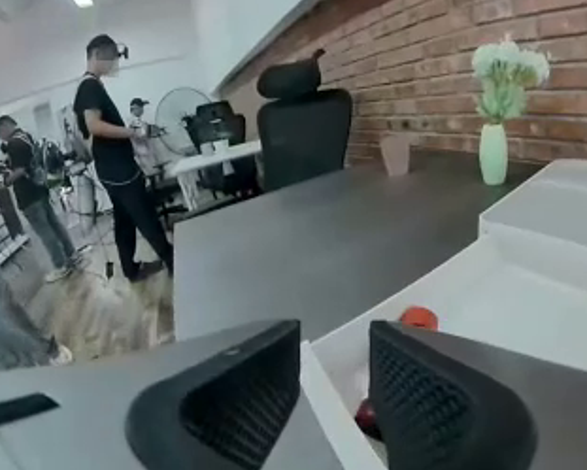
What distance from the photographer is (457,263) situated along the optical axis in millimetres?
256

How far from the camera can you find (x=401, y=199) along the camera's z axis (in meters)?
0.57

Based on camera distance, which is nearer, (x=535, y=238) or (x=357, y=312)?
(x=535, y=238)

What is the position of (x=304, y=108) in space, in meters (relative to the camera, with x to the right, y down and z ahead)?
(0.035, -0.492, 1.039)

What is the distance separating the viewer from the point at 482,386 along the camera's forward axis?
6.2cm

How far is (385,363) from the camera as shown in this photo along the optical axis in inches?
4.02

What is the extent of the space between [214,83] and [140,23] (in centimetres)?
176.7

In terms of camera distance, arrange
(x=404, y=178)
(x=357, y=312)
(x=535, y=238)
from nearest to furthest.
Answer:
(x=535, y=238), (x=357, y=312), (x=404, y=178)

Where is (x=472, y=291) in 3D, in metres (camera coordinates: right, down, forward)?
(0.184, 0.066, 0.265)

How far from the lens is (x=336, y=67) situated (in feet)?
3.85

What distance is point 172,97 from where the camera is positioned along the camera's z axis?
3.13 metres

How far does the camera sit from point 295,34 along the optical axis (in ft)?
4.61

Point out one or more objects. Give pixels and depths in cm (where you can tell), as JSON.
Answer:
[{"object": "black office chair", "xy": [304, 133], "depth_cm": 107.3}, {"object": "bottle", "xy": [418, 321]}]

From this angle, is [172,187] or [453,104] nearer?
[453,104]

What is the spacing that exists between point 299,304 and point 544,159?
0.68m

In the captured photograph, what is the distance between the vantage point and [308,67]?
2.992 feet

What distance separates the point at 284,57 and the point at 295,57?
0.605ft

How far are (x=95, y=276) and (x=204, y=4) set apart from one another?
3.24 meters
